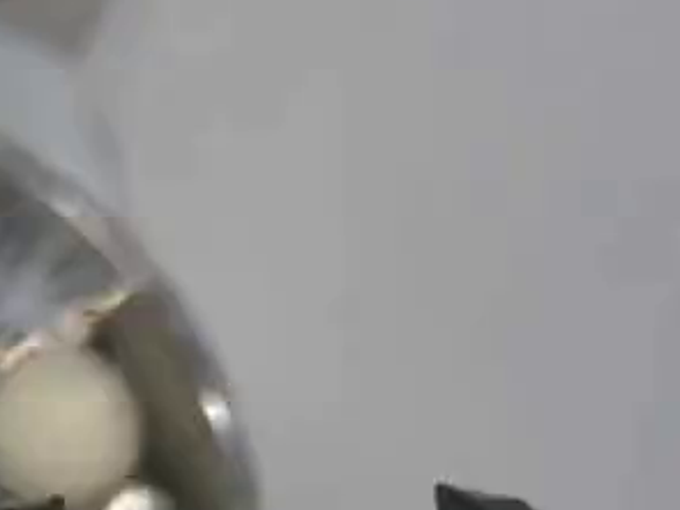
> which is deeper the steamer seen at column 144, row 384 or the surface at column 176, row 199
surface at column 176, row 199
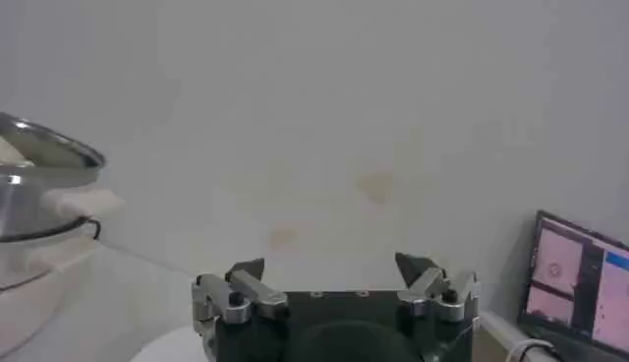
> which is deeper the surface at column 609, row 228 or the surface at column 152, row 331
surface at column 609, row 228
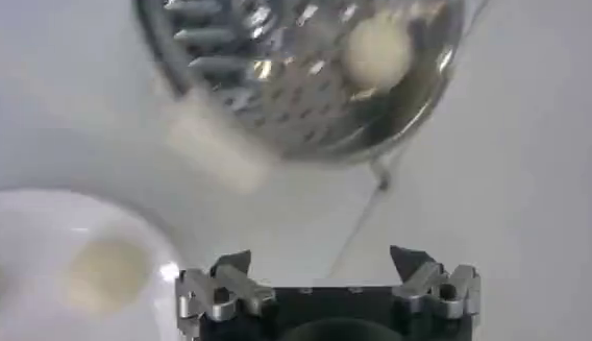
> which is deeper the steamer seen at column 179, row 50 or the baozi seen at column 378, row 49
baozi
